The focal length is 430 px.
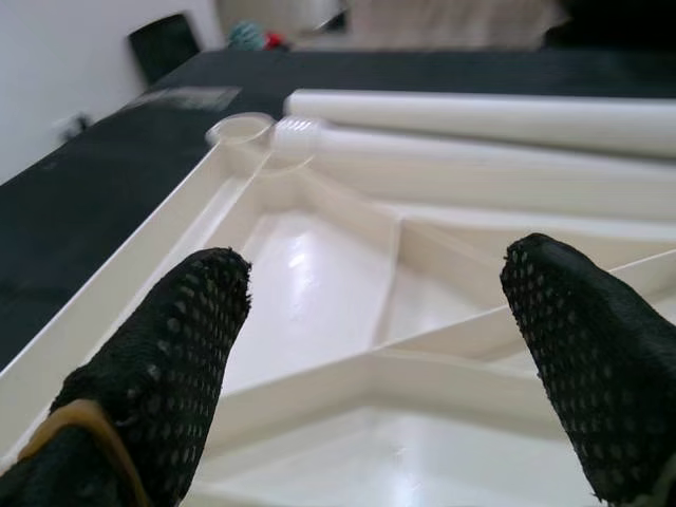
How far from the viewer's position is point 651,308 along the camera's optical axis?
0.066 meters

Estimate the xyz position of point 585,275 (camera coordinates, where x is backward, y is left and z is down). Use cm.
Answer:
(-7.4, -4.3, 0.5)

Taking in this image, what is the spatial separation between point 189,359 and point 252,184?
277mm

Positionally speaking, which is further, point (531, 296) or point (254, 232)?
point (254, 232)

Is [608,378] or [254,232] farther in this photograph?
[254,232]

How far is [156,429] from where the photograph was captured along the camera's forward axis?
0.061 m

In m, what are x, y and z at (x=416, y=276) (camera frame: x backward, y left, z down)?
(-0.278, -0.051, 0.020)

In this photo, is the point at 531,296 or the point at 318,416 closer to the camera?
the point at 531,296

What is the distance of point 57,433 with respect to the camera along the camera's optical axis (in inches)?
2.11

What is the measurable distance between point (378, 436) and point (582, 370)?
13.7cm

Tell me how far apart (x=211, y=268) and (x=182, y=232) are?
25.8 cm

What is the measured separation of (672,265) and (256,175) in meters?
0.286

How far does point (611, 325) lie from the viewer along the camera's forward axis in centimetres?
6.6

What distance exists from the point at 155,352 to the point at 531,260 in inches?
2.86

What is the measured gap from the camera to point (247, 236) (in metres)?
0.321

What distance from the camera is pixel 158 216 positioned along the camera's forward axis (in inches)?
12.23

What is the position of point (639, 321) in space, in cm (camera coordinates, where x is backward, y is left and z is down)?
(-6.3, -4.5, 1.1)

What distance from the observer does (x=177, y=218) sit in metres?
0.324

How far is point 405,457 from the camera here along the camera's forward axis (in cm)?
18.3

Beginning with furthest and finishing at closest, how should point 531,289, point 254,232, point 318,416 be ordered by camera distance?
point 254,232 → point 318,416 → point 531,289

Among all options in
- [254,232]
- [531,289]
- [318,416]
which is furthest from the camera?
[254,232]

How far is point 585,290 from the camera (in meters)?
0.072
